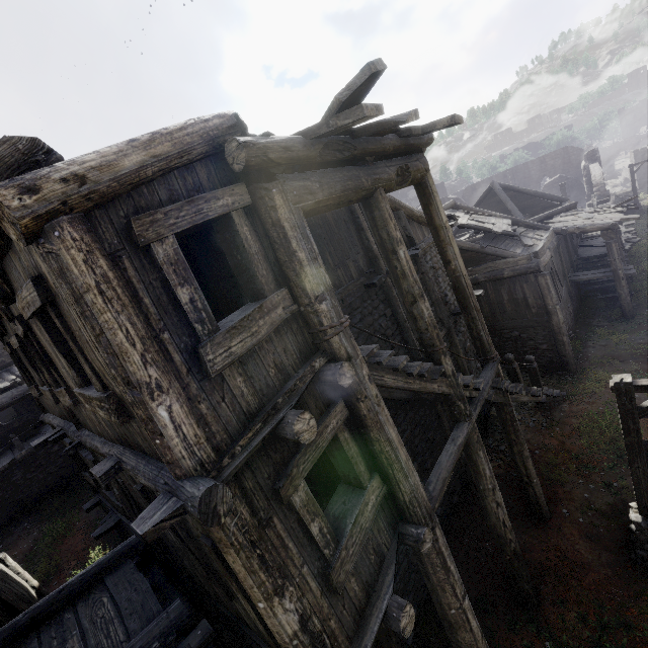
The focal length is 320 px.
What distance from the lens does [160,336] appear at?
284cm

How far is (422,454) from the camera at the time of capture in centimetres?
916

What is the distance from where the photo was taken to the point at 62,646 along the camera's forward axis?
14.0 feet

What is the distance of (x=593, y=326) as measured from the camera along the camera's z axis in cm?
1677

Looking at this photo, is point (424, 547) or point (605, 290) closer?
point (424, 547)

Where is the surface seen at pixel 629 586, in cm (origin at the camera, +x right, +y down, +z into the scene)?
(678, 583, 720)

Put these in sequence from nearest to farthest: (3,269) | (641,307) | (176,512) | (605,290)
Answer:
1. (176,512)
2. (3,269)
3. (641,307)
4. (605,290)

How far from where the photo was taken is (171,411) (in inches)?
106

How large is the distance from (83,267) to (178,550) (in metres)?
4.35

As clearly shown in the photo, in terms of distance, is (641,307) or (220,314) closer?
(220,314)

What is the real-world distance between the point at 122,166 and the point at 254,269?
146 cm

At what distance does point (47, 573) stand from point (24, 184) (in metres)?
15.2

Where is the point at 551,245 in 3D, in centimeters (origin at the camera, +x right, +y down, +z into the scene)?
(1108, -383, 1580)

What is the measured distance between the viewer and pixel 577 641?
670 centimetres

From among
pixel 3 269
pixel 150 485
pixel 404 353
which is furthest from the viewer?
pixel 404 353

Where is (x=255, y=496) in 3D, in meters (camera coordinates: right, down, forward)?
(-0.68, 1.71, 3.20)

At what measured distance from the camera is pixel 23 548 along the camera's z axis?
12.5m

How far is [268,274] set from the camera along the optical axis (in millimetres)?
3705

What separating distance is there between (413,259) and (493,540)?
8.46m

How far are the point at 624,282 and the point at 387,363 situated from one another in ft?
58.4

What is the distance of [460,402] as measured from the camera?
20.6ft

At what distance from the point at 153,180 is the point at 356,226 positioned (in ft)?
20.4

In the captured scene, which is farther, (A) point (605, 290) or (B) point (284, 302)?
(A) point (605, 290)
